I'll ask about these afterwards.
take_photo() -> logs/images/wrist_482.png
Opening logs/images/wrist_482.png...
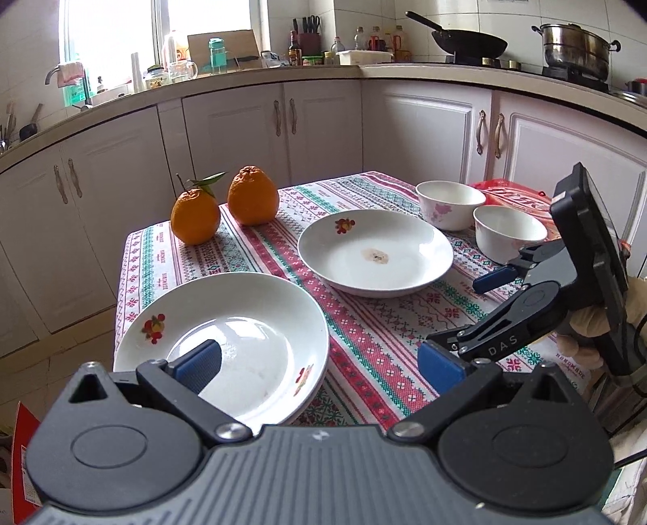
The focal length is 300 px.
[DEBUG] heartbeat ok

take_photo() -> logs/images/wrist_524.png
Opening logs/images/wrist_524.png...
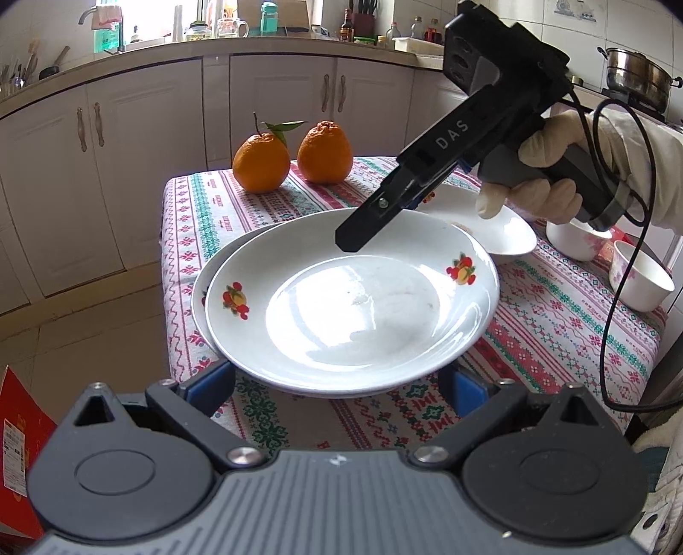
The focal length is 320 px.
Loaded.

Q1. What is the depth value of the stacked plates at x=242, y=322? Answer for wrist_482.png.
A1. 282 mm.

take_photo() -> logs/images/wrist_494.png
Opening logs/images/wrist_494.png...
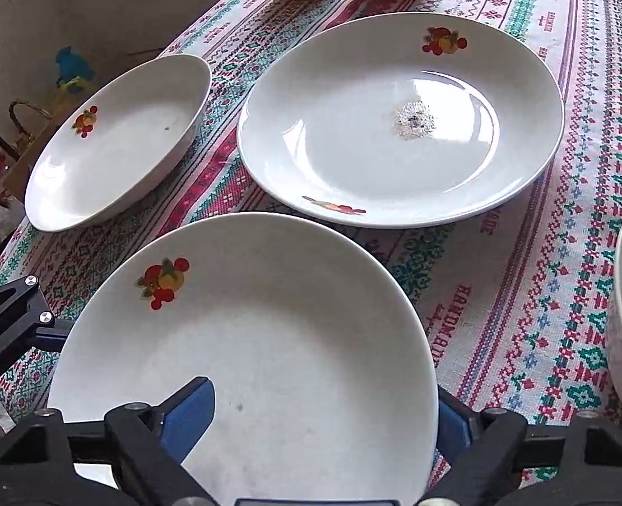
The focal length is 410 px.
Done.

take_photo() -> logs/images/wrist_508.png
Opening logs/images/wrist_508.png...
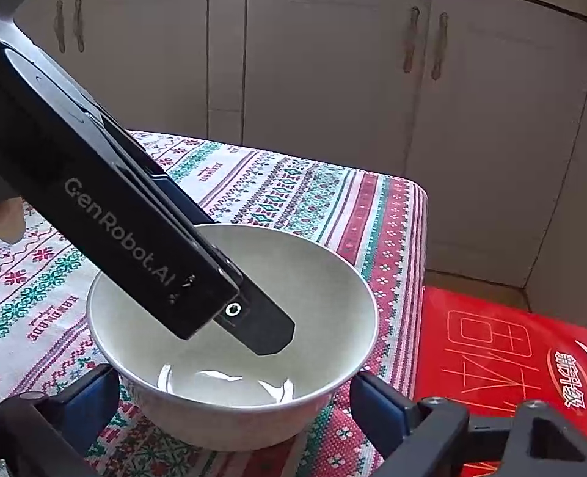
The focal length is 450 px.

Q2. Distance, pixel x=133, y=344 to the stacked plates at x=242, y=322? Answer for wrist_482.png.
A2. 108 mm.

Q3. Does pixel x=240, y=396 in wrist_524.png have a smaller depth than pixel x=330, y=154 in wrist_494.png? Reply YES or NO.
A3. YES.

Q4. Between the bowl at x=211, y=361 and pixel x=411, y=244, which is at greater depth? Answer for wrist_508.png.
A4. Pixel x=411, y=244.

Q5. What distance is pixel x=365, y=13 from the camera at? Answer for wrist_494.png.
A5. 328 mm.

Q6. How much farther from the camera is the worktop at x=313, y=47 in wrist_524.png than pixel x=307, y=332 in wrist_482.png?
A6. 577 mm.

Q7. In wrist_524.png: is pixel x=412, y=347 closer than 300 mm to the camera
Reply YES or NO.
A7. YES.

